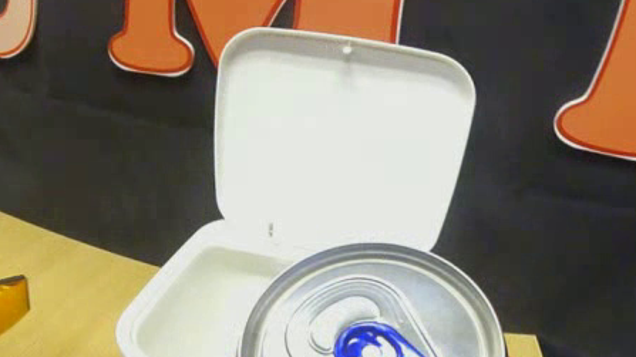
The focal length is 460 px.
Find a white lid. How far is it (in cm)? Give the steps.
Position in the image: (345, 110)
Edge pixels: (214, 127), (459, 162)
Size in the image = sqrt((459 - 214)^2 + (162 - 127)^2) = 247 px
Real size ≈ 18.8 cm
Depth = focal length * real size / size in the image = 460 * 18.8 / 247 = 35.0 cm
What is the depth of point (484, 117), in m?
0.443
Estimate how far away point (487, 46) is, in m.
0.404
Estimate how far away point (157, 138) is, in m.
0.522
